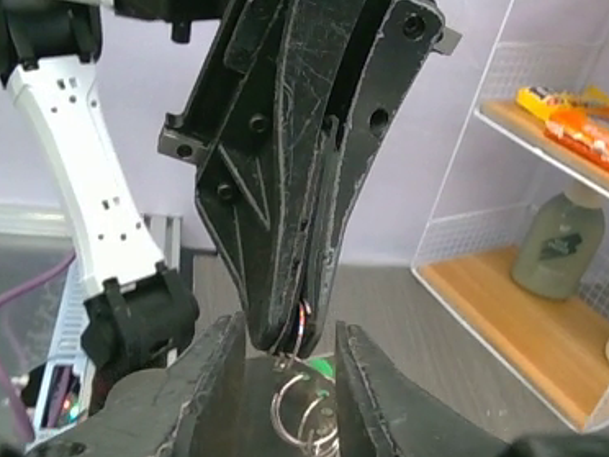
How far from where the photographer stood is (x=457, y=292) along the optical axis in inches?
32.59

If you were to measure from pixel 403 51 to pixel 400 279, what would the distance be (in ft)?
2.138

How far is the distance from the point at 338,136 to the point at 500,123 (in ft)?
1.809

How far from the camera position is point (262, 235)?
210mm

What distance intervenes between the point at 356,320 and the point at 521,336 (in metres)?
0.203

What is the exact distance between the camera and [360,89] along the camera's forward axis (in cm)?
21.2

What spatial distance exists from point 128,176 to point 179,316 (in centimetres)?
34.2

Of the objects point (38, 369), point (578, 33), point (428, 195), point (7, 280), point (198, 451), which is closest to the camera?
point (198, 451)

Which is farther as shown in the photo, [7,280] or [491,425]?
[7,280]

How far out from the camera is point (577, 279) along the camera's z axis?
32.77 inches

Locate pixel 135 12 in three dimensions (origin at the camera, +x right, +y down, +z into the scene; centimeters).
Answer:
(-9.2, -11.7, 35.1)

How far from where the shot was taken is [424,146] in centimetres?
84.2

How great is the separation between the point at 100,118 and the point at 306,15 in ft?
1.230

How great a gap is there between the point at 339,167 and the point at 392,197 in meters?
0.684

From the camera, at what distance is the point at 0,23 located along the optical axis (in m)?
0.492

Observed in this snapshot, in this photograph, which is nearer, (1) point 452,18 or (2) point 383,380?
(2) point 383,380

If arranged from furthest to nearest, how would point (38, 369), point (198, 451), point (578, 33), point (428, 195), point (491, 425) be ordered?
point (428, 195) > point (578, 33) > point (491, 425) > point (38, 369) > point (198, 451)

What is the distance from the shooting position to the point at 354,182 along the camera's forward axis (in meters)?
0.211

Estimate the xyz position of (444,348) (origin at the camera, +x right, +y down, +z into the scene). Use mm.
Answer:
(164, 141, 749)

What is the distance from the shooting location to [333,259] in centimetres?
20.3

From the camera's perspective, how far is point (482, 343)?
769mm

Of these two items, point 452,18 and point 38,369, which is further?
point 452,18

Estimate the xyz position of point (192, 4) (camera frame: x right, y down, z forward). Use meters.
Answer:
(-0.056, -0.112, 0.324)
